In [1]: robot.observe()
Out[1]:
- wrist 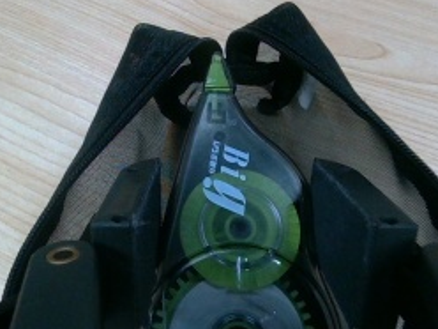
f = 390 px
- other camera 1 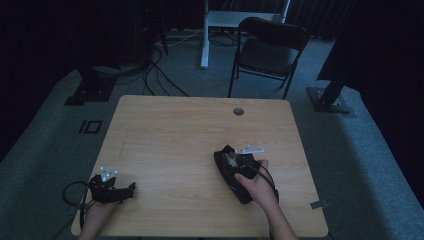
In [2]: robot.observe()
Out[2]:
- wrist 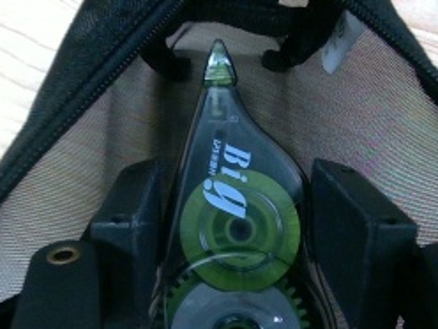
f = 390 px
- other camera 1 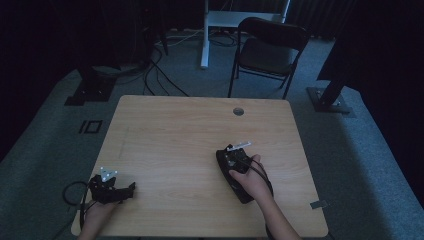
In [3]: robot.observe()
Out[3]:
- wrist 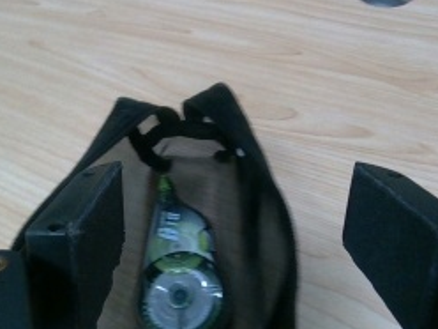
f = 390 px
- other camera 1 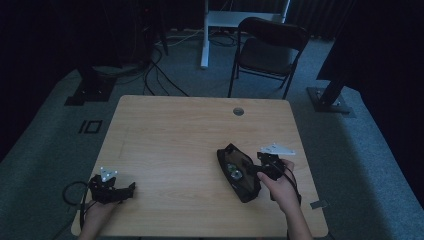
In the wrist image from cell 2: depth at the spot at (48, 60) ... 6 inches
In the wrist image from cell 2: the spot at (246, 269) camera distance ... 3 inches
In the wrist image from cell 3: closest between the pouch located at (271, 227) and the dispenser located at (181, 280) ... The dispenser
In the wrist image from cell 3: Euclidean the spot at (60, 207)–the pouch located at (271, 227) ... 6 inches
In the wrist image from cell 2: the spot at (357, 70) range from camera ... 6 inches
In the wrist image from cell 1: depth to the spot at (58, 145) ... 7 inches
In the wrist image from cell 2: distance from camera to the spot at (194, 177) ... 4 inches
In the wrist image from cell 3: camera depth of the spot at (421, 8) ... 13 inches
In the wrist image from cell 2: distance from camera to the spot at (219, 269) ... 3 inches
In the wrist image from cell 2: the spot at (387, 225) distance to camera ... 3 inches
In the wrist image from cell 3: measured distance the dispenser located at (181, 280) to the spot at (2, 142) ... 7 inches
